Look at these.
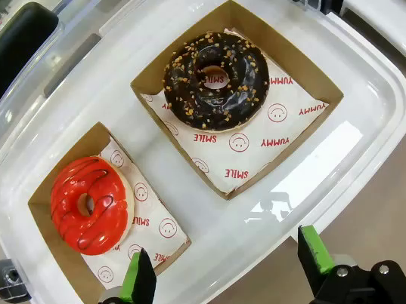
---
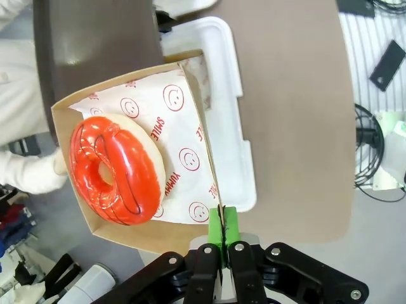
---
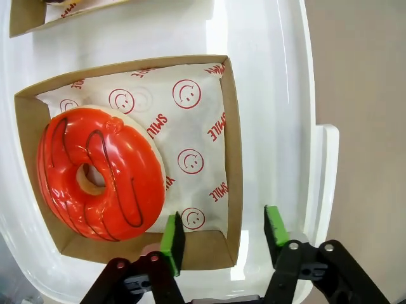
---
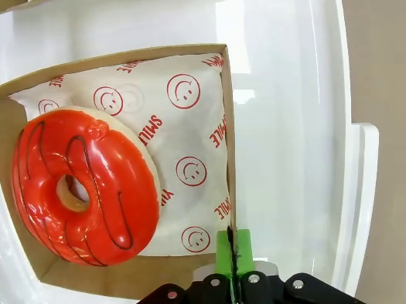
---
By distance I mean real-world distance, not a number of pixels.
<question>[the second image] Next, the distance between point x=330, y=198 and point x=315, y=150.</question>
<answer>13.4 centimetres</answer>
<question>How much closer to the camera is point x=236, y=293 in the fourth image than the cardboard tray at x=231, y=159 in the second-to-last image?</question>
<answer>3.6 centimetres</answer>
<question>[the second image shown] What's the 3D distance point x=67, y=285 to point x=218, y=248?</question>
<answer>416.3 centimetres</answer>
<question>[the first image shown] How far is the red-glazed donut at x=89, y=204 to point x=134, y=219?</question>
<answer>4.7 centimetres</answer>
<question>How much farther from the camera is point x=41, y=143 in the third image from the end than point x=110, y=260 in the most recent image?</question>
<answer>210.0 centimetres</answer>
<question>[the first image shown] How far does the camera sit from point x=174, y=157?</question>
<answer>25.2 centimetres</answer>
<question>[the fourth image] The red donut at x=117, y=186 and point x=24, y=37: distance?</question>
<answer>11.8 centimetres</answer>
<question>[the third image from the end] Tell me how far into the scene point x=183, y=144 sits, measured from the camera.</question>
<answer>16.8 centimetres</answer>
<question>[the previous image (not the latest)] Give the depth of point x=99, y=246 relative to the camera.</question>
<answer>15.5 centimetres</answer>
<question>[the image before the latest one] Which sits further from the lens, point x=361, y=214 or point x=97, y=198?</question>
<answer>point x=361, y=214</answer>
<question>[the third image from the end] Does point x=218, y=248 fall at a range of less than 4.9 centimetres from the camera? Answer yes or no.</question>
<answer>no</answer>
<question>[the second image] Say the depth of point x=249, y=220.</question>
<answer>58.9 centimetres</answer>
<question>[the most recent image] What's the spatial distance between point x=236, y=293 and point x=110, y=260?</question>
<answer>7.0 centimetres</answer>
